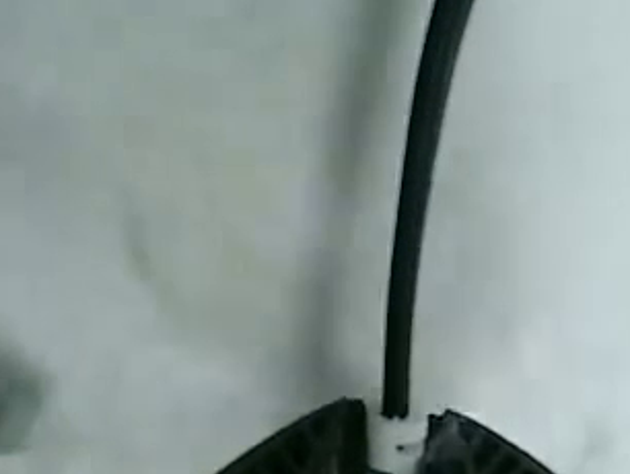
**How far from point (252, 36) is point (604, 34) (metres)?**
Looks like 0.045 m.

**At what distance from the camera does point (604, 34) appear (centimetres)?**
Point (604, 34) sits about 11.9 cm away.

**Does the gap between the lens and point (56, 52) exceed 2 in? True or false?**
true

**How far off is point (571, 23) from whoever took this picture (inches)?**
Roughly 4.7 in from the viewpoint.

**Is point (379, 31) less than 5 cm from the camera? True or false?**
false

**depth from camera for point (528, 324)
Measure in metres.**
Looks like 0.133 m.

